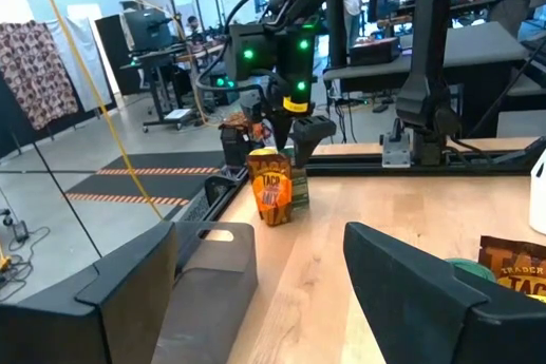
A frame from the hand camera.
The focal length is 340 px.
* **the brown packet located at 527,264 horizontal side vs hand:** right
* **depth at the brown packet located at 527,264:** 285 millimeters
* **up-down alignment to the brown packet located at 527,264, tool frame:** down: 107 millimeters
